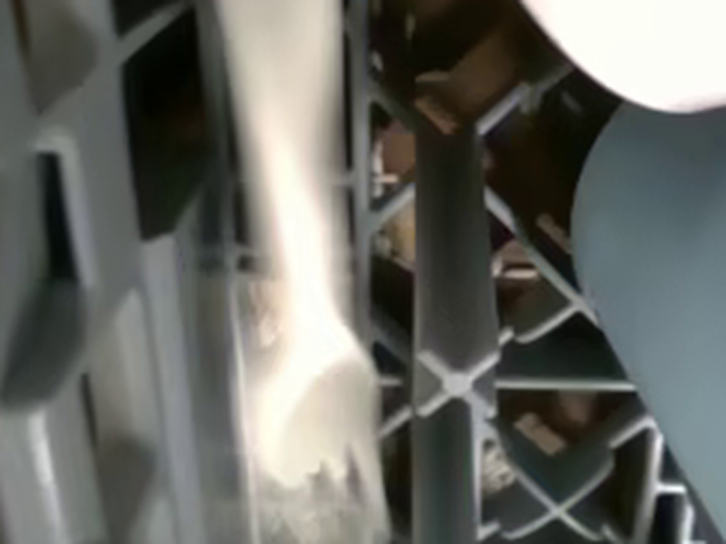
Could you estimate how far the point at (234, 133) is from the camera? I'd say 19.0 cm.
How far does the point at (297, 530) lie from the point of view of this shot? Estimated at 24.0 cm.
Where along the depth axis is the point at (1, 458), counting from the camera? Around 11.8 cm.
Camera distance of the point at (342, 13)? Looks like 18.1 cm.
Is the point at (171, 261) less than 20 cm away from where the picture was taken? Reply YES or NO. YES
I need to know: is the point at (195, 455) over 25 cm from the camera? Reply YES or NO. NO
